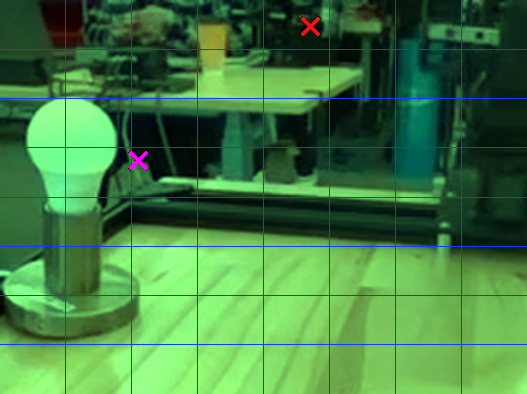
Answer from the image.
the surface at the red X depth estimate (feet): 9
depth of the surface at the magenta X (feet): 8
